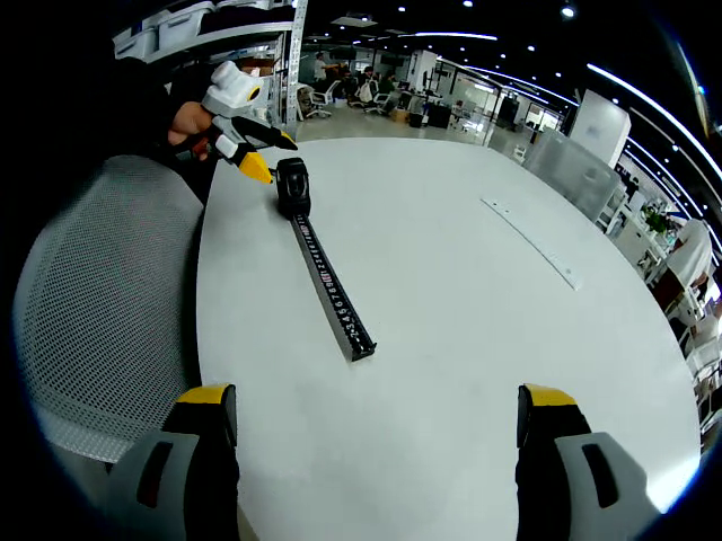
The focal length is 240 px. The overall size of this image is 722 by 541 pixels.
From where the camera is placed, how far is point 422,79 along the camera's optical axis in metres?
3.875

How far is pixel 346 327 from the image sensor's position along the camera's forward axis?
239mm

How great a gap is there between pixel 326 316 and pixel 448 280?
17.3cm

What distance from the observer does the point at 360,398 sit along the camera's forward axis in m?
0.204

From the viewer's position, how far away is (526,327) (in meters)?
0.280

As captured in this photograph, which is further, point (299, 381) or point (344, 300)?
point (344, 300)

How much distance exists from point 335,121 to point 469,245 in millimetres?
4131

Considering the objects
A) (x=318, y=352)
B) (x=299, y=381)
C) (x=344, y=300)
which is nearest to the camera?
(x=299, y=381)

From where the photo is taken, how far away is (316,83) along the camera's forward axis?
3.571 metres

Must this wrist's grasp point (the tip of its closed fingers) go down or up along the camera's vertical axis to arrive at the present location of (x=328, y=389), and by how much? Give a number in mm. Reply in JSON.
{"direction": "down", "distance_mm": 45}

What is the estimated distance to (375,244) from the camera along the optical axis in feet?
1.151

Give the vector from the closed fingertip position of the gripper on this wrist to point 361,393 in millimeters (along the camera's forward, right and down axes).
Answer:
(82, -13, 49)

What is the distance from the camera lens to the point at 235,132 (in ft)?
0.794

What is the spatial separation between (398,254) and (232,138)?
0.940 feet

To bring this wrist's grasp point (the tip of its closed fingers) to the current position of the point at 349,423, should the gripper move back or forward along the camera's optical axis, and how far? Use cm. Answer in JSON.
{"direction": "forward", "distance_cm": 6.1}

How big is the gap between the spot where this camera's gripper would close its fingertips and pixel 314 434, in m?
0.107

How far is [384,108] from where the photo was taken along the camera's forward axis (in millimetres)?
3927

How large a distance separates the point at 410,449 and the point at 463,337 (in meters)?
0.142

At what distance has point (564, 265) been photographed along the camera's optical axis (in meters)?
0.402

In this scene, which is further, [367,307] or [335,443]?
[367,307]

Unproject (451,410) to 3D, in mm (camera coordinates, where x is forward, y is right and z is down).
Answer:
(202, 81, 133)

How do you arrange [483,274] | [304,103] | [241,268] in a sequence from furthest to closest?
[304,103] > [483,274] > [241,268]

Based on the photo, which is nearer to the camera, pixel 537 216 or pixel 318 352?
pixel 318 352

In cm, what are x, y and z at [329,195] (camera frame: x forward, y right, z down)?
(43.2, -7.7, -15.5)

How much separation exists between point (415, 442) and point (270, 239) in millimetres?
321

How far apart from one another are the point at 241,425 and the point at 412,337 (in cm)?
20.0

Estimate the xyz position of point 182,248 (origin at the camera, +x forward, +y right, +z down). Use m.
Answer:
(0.289, -0.297, -0.045)
